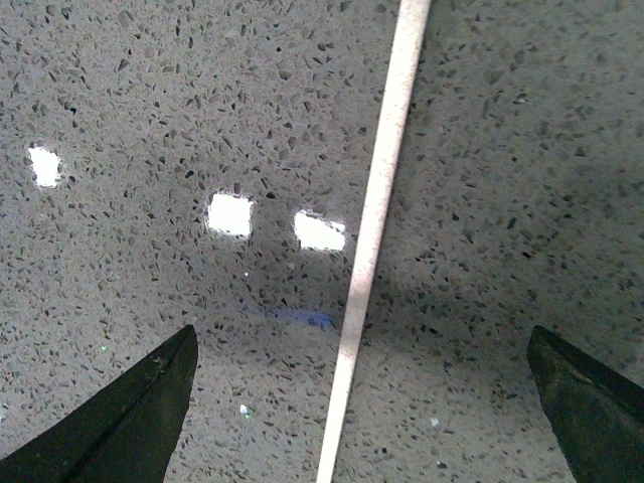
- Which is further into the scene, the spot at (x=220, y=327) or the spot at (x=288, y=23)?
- The spot at (x=220, y=327)
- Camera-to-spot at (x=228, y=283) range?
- About 128 millimeters
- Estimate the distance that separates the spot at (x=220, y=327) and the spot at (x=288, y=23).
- About 93 millimeters
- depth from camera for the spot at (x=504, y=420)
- About 126 millimeters
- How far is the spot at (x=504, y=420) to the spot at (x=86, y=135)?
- About 158 millimeters
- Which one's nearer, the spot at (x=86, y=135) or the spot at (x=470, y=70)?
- The spot at (x=470, y=70)
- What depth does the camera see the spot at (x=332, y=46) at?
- About 105 millimeters
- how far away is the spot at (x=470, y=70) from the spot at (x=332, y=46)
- About 36 millimeters
